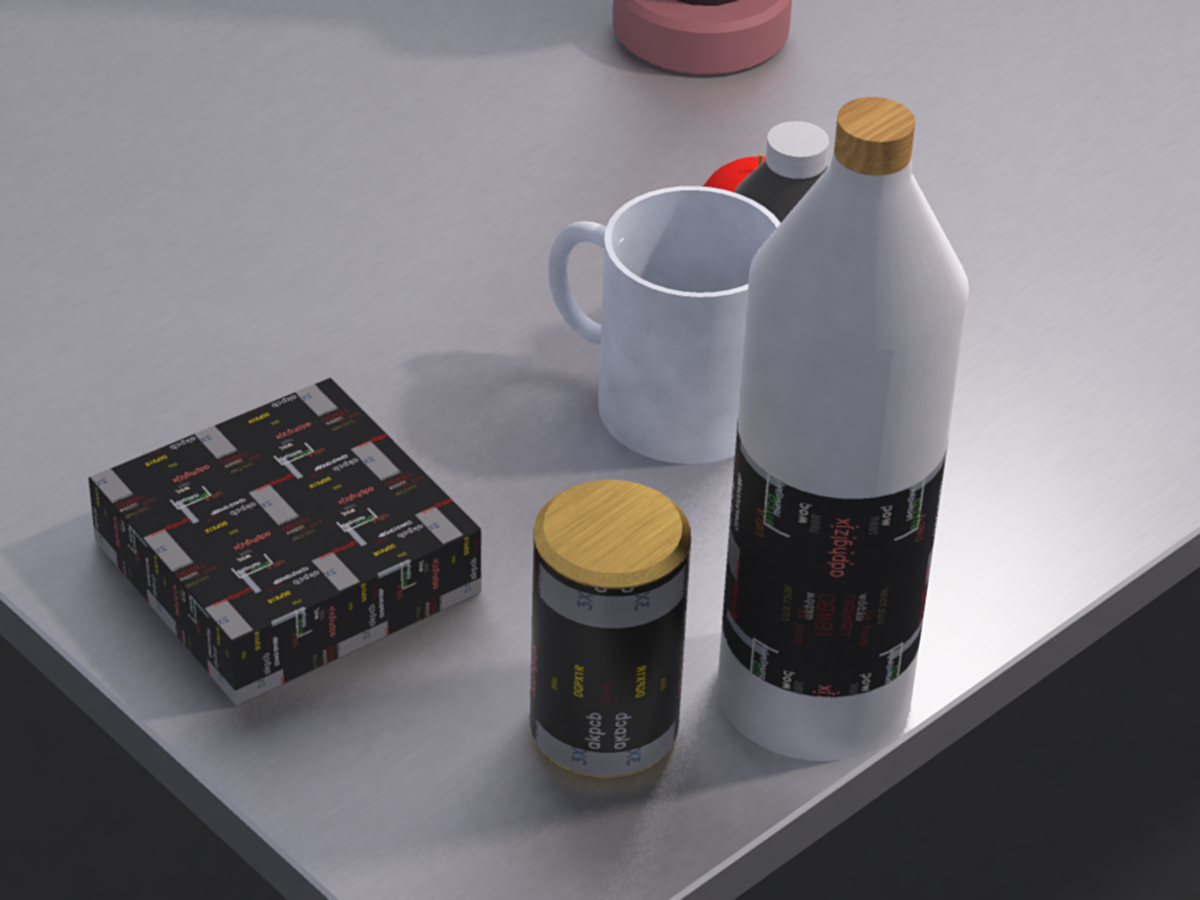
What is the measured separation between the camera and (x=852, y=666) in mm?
1291

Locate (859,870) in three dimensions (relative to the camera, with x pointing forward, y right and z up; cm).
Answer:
(250.7, 21.5, -34.9)

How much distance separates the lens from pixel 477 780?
1313 mm

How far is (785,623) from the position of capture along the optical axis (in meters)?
1.280

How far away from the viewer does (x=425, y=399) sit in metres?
1.506

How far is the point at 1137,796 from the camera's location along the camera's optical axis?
101.54 inches

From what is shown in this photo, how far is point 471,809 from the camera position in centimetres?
130.0

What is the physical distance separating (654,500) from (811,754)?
14.3cm

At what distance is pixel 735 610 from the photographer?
1.304 meters

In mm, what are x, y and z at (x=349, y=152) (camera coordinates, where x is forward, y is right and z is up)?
(1664, -138, 164)

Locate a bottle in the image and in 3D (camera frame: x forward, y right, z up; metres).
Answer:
[840, 451], at (1.210, 0.096, -0.001)

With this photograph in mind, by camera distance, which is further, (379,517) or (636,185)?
(636,185)

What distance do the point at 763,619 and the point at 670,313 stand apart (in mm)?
192

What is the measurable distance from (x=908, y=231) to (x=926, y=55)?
606mm

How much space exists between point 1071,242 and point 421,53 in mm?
393

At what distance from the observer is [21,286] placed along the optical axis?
1.566m

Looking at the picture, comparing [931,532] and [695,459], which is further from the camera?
[695,459]

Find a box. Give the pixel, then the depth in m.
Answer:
(285, 538), 1.366 m

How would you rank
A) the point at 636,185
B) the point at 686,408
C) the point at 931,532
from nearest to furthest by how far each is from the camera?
1. the point at 931,532
2. the point at 686,408
3. the point at 636,185
